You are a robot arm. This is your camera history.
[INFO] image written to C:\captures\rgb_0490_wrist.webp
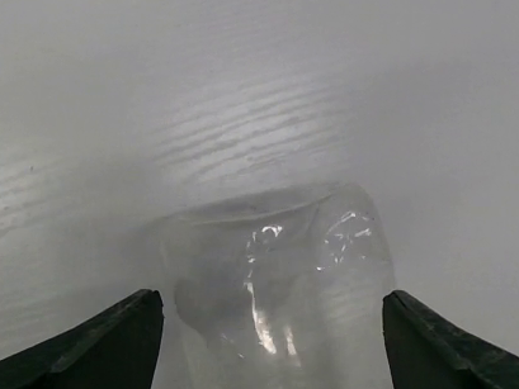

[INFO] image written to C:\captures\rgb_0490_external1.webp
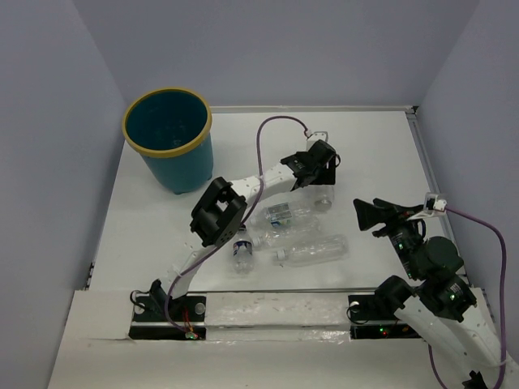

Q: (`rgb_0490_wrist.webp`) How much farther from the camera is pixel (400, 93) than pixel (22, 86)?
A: 3.5 cm
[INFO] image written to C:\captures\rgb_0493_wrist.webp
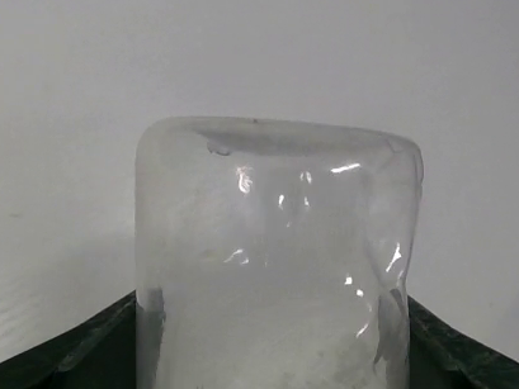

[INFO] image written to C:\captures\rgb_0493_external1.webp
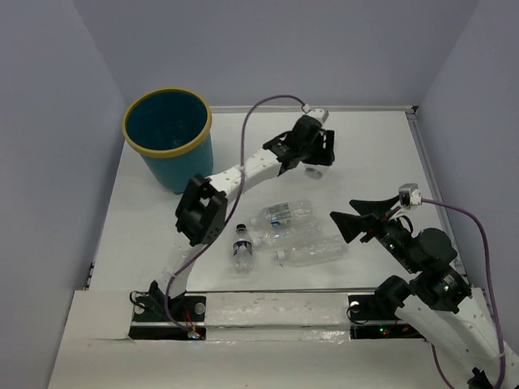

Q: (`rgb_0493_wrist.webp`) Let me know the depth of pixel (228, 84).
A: 32.0 cm
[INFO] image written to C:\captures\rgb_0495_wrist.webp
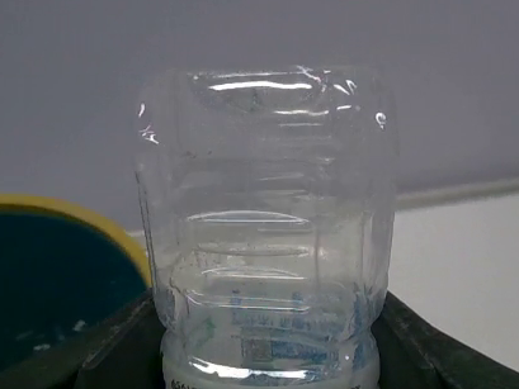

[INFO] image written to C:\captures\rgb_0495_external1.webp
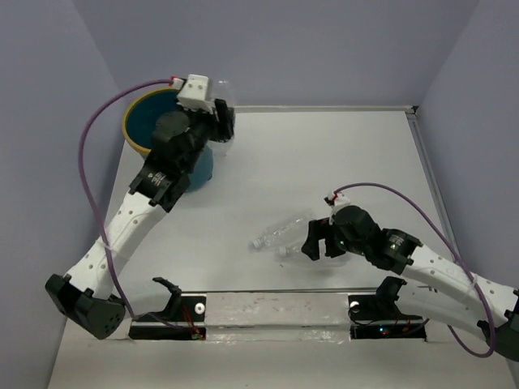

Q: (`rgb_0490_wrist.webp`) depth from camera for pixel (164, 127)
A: 19.1 cm
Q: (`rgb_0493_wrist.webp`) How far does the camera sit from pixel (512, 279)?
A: 36.8 cm
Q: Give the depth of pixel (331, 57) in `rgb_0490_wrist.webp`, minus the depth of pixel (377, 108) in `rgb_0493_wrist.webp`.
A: -14.6 cm
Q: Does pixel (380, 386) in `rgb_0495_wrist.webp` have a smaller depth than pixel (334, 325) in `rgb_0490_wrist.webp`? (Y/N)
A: Y
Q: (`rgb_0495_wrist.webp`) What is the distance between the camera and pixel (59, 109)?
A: 56.3 cm
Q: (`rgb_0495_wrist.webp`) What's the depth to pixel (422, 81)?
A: 65.7 cm
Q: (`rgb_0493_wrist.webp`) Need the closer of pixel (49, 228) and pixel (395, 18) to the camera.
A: pixel (49, 228)
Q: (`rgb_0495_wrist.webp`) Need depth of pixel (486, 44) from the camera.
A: 63.8 cm
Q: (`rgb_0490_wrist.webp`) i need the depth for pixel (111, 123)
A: 18.6 cm
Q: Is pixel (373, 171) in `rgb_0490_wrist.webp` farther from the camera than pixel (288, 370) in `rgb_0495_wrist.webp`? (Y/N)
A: Y
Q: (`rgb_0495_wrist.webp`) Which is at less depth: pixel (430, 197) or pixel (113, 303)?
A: pixel (113, 303)
